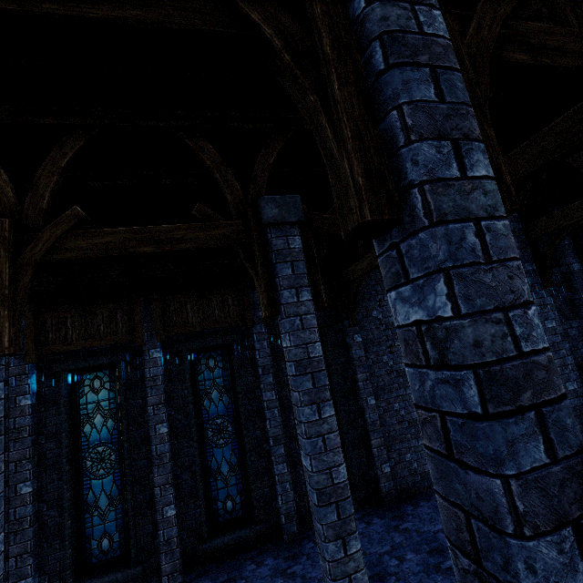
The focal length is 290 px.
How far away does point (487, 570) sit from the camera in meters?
1.17

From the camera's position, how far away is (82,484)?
290 inches

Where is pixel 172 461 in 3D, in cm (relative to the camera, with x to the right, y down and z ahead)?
(-314, 449, 771)

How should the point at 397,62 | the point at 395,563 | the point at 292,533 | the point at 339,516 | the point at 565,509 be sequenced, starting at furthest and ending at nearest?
1. the point at 292,533
2. the point at 395,563
3. the point at 339,516
4. the point at 397,62
5. the point at 565,509

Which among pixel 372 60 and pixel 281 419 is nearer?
pixel 372 60

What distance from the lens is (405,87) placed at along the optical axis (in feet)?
4.56

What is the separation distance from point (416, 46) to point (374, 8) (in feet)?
0.95

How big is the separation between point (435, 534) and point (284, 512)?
3.75 meters

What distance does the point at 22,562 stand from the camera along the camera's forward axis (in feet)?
21.0

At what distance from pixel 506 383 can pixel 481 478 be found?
15.3 inches

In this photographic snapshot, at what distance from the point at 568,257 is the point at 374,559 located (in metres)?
9.06

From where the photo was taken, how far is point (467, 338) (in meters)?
1.19

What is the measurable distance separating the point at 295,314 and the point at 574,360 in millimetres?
8035

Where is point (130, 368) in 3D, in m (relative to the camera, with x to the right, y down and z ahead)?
(-4.39, 2.10, 7.96)

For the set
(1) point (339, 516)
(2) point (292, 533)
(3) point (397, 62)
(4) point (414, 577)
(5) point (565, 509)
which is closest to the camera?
(5) point (565, 509)

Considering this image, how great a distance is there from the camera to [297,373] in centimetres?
402

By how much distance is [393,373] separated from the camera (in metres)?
9.48

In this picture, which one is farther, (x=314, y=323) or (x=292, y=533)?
(x=292, y=533)

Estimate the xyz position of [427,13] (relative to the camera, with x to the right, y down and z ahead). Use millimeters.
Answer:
(716, -1464, 1533)

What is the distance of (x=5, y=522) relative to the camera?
654cm

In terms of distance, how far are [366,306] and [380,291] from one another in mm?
787

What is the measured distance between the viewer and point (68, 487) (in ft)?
23.1

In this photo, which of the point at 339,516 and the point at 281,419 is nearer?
the point at 339,516
